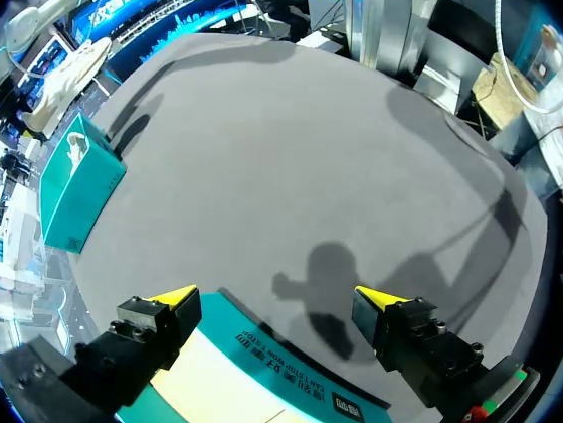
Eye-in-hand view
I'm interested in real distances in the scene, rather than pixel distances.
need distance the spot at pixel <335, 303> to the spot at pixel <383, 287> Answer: ~79 mm.
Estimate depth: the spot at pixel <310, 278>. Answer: ~310 mm.
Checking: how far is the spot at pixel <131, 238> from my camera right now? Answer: ~383 mm.
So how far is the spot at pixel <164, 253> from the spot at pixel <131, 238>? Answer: ~112 mm.
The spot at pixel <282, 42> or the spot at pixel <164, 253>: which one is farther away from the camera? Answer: The spot at pixel <282, 42>.
